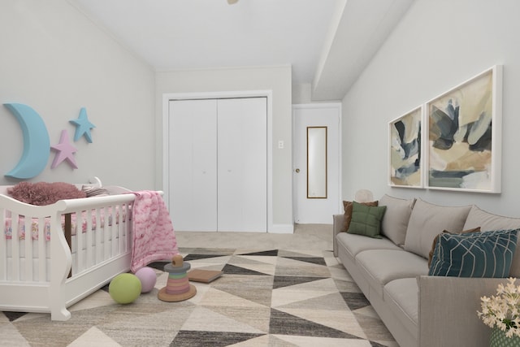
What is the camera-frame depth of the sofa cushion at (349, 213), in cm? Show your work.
Opposite edges: (342, 203), (378, 203)
Real size parallel to the image plane ≈ 32.7 cm
Apparent size = 378 − 342 = 36 px
Focal length ≈ 290 px
Depth = focal length × real size / apparent size = 290 × 32.7 / 36 = 263.4 cm
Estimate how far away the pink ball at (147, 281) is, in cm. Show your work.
Opposite edges: (146, 266), (145, 293)
Real size parallel to the image plane ≈ 18.8 cm
Apparent size = √((146 − 145)² + (293 − 266)²) = 27 px
Depth = focal length × real size / apparent size = 290 × 18.8 / 27 = 201.9 cm
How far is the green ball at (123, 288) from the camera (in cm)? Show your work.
Opposite edges: (108, 288), (141, 288)
Real size parallel to the image plane ≈ 21.3 cm
Apparent size = 141 − 108 = 33 px
Depth = focal length × real size / apparent size = 290 × 21.3 / 33 = 187.2 cm
